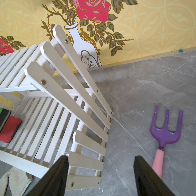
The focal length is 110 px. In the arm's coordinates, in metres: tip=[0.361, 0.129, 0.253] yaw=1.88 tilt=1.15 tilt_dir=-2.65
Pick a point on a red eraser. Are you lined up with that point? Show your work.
Red eraser: pixel (9, 129)
Where the gripper would land if it went straight down: (135, 179)
Error right in the picture ≈ -0.324 m
Error up in the picture ≈ 0.109 m
Picture right, in the arm's axes = (cos(yaw), sin(yaw)) = (cos(1.88), sin(1.88)) = (-0.304, 0.953)
Picture up, in the arm's axes = (-sin(yaw), cos(yaw)) = (-0.953, -0.304)
Move = error right × picture right + error up × picture up = -0.324 × (-0.304, 0.953) + 0.109 × (-0.953, -0.304) = (-0.005, -0.342) m
New position = tip + move = (0.361, 0.129) + (-0.005, -0.342) = (0.356, -0.213) m
Distance to move = √((-0.005)² + (-0.342)²) = 0.342 m
Lined up (within 0.02 m)? 0.342 ≥ 0.02, so no
